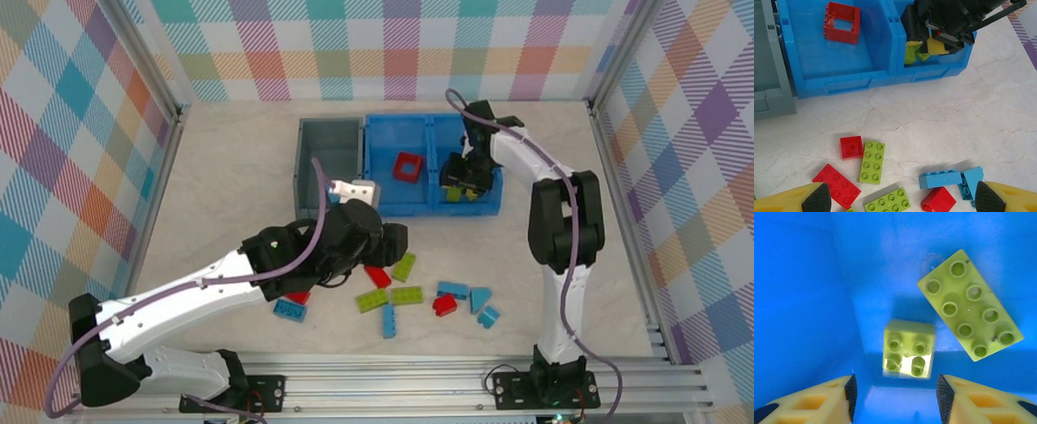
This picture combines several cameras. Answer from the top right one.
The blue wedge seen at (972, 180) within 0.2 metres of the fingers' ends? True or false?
false
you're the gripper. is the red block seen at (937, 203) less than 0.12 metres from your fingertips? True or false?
false
